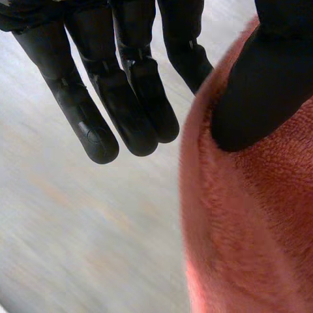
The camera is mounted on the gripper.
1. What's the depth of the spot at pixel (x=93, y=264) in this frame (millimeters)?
513mm
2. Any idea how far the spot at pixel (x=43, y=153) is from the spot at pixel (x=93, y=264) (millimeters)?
264mm
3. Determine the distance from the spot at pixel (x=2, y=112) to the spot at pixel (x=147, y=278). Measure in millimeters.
498mm
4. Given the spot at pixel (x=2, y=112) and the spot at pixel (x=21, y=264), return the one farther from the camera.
The spot at pixel (x=2, y=112)
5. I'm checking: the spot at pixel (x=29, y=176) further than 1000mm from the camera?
Nope
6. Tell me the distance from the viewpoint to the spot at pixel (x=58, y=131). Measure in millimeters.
589mm
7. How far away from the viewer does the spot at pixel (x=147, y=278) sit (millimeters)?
495mm
